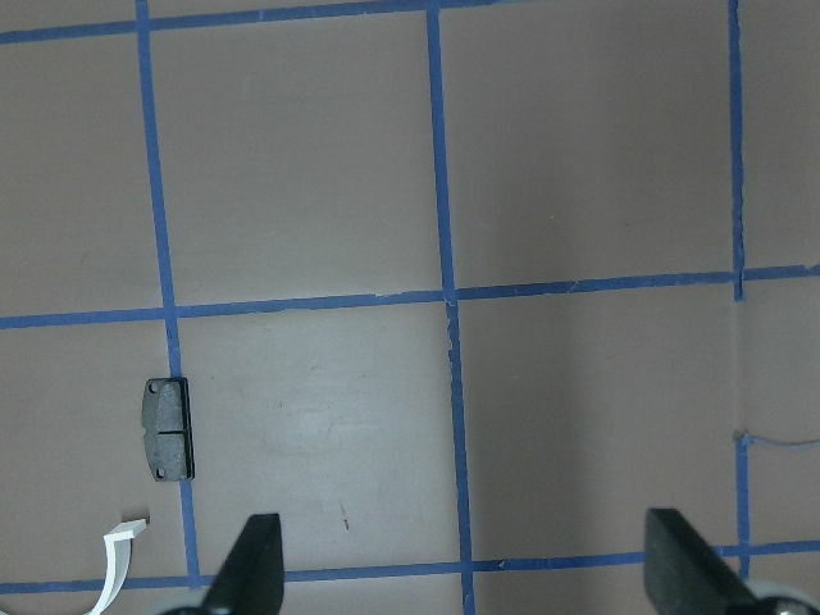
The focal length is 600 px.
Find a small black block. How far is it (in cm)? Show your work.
Pixel: (167, 429)
Opposite edges: (163, 379), (171, 482)
Apparent size = sqrt((171 - 163)^2 + (482 - 379)^2) = 103 px
Physical size ≈ 9.3 cm
Distance = focal length * physical size / apparent size = 600 * 9.3 / 103 = 54.2 cm
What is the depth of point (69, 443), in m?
0.536
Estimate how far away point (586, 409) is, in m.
0.521
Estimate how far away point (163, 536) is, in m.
0.544
